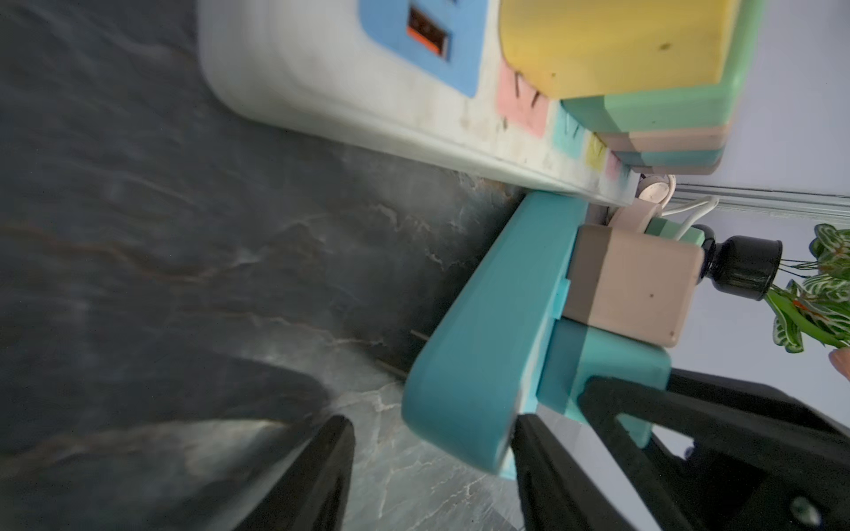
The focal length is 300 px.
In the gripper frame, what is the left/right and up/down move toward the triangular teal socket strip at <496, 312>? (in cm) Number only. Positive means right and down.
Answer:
[2.3, -2.9]
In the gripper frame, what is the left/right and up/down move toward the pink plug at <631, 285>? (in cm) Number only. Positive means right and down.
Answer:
[8.1, -2.6]
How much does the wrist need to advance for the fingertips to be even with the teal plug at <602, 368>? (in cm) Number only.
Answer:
2.9
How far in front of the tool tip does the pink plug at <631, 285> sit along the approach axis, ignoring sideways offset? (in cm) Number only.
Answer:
4.1
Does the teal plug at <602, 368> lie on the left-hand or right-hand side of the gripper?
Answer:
right
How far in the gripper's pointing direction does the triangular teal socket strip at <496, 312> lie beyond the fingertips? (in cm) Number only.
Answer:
2.0
